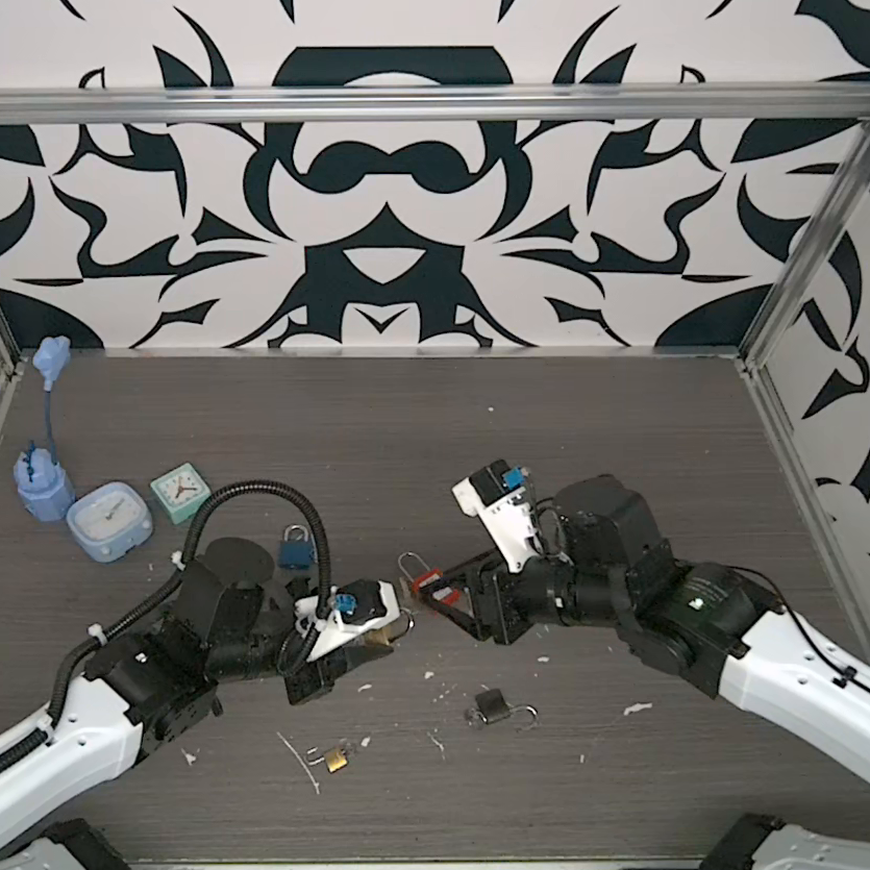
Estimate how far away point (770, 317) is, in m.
1.210
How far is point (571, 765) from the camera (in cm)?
85.2
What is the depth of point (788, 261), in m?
1.157
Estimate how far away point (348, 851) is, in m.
0.797
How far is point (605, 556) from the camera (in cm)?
59.4
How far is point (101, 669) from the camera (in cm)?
57.7
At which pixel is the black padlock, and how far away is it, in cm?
(492, 705), 88.5 cm
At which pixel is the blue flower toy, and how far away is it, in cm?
(45, 492), 99.9 cm
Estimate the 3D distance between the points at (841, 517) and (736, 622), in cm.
70.4
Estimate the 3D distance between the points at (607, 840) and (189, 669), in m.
0.490
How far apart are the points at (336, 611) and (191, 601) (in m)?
0.117
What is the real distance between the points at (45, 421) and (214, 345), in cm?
38.3
